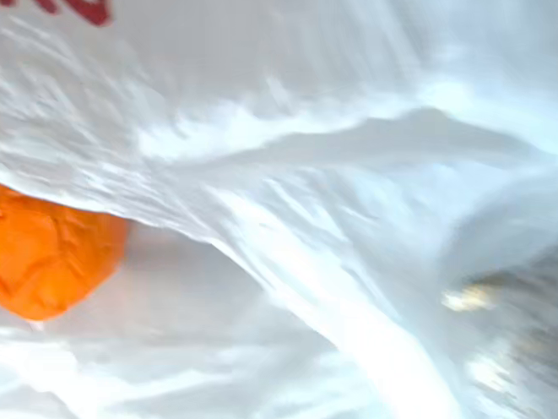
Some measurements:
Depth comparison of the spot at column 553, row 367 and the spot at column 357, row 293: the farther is the spot at column 553, row 367.
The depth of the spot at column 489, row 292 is 218 mm.
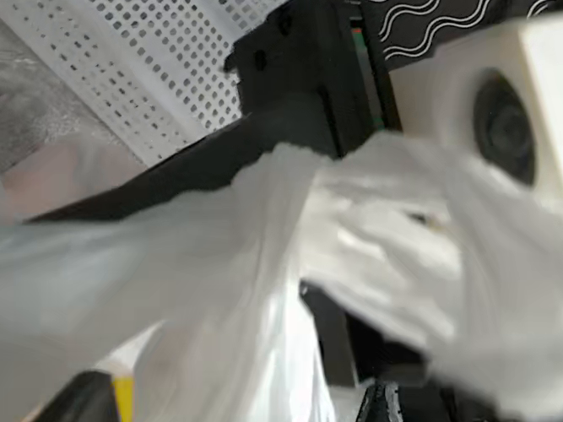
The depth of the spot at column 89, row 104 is 431 mm.
